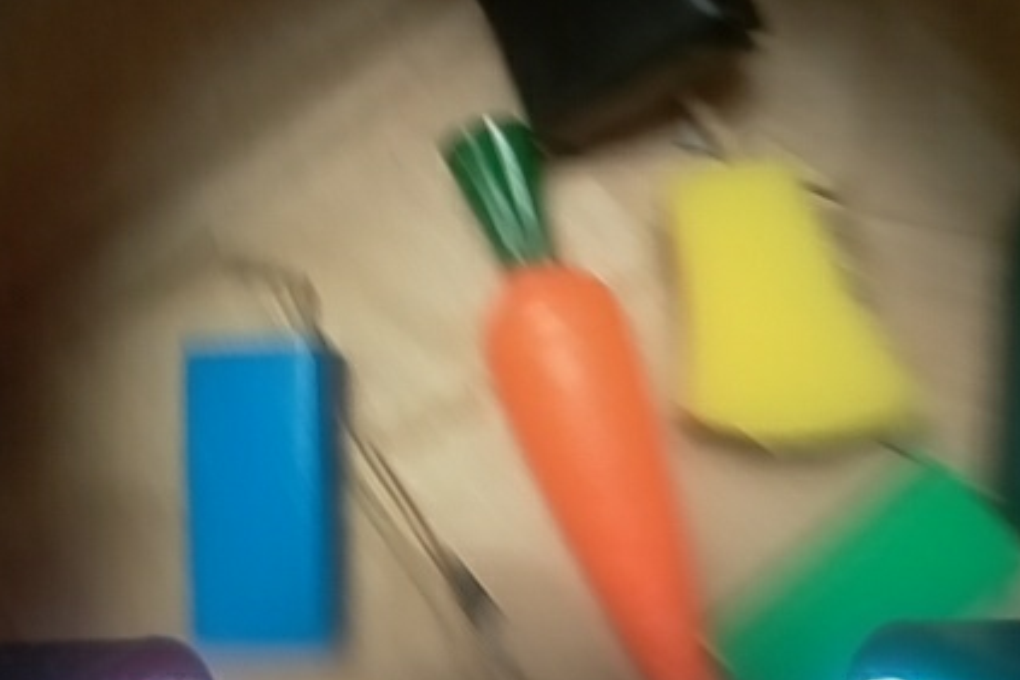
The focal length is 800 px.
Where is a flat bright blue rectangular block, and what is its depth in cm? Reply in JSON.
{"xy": [268, 493], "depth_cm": 15.6}
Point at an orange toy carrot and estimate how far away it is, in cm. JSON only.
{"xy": [596, 471], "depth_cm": 15.6}
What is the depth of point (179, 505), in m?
0.173
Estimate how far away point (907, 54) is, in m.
0.171
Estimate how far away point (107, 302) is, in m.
0.177
